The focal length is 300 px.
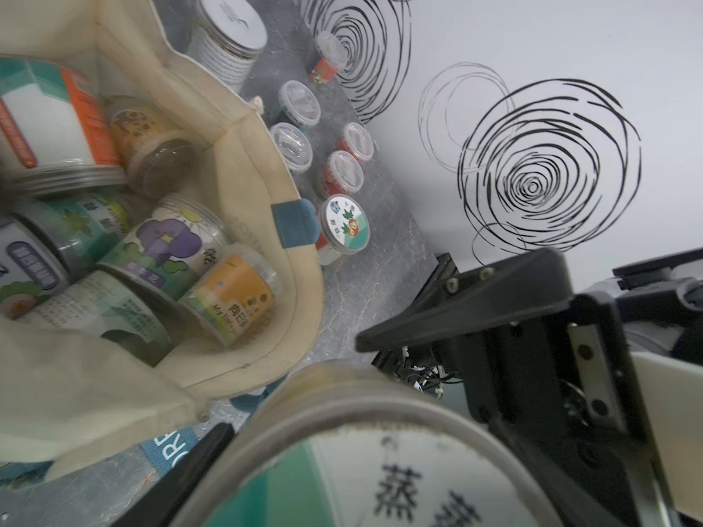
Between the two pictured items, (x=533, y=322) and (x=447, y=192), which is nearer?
(x=533, y=322)

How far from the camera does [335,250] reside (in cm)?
41.7

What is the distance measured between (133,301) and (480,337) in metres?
0.244

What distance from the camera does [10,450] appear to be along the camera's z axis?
16.4cm

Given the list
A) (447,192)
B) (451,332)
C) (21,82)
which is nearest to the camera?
(451,332)

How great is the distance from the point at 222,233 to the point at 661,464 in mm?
314

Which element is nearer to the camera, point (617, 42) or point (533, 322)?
point (533, 322)

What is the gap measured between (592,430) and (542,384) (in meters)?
0.022

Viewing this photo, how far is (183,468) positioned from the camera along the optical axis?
74mm

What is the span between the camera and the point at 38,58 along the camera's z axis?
0.228 meters

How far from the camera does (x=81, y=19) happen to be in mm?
216

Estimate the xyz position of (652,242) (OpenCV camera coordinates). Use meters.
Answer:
(0.547, -0.036, 0.521)

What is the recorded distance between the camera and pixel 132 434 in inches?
6.13

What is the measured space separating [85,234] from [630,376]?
0.358m

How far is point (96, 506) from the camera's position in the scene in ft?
0.805

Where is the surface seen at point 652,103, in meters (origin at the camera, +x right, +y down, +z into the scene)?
(0.475, -0.236, 0.455)

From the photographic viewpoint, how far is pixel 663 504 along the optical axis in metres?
0.099
